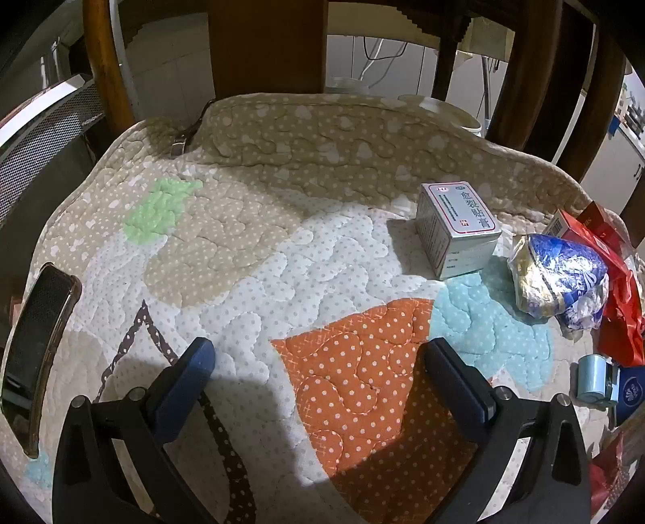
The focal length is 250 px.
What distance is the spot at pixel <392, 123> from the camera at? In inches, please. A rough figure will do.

roughly 6 inches

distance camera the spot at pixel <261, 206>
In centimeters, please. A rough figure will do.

roughly 17 centimeters

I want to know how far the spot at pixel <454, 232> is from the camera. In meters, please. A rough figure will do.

roughly 0.11 meters

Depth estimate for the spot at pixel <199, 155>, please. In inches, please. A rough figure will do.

roughly 8 inches

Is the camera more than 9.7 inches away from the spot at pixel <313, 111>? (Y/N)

N

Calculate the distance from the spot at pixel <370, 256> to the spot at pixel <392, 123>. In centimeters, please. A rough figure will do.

roughly 9 centimeters

